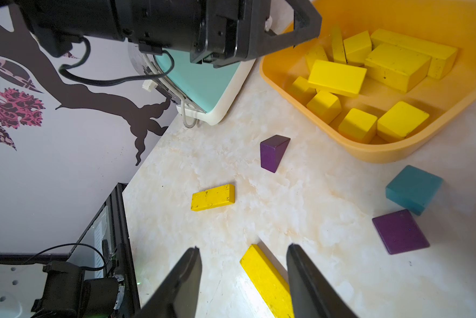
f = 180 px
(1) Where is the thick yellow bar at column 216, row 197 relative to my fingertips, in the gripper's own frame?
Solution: Left: 4.8cm, down: 11.4cm, forward: 18.5cm
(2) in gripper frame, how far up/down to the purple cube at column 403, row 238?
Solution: Down: 4.3cm
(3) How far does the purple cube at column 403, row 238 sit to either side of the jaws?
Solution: Right: 13.8cm
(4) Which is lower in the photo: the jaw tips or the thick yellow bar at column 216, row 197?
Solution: The jaw tips
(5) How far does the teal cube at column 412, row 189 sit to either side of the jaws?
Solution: Right: 15.3cm
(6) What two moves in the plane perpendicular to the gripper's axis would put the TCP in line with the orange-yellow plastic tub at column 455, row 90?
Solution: Right: 22.7cm, up: 5.7cm
